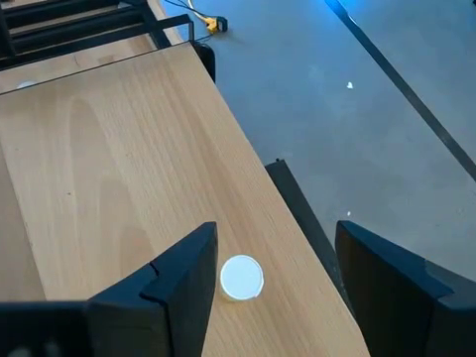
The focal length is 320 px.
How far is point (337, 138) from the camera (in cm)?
155.3
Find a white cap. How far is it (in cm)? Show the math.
Position in the image: (241, 271)
Edges: (241, 255), (241, 300)
Apparent size = 300 − 255 = 45 px
Actual size ≈ 2.6 cm
Distance from the camera = focal length × actual size ÷ apparent size = 320 × 2.6 ÷ 45 = 18.5 cm
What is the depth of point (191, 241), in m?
0.088
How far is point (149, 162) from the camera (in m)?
0.283
